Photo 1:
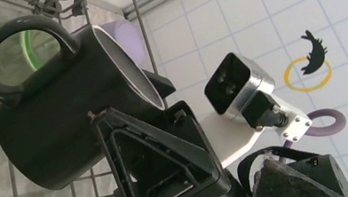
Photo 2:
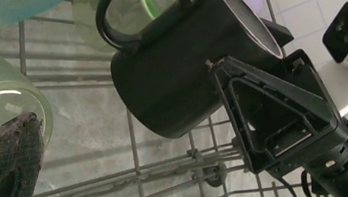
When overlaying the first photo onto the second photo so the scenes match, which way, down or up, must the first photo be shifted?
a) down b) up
b
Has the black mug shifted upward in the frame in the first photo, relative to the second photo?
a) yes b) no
b
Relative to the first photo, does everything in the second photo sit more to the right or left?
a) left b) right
b
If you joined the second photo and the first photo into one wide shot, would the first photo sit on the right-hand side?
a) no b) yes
b
